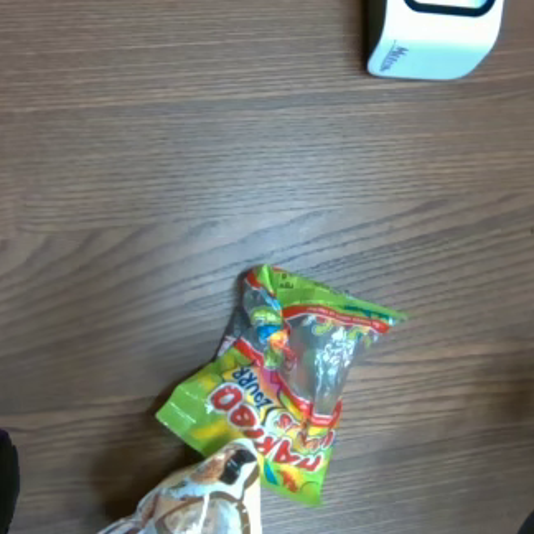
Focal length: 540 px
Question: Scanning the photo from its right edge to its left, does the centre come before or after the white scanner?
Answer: After.

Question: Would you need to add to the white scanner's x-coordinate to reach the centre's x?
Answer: No.

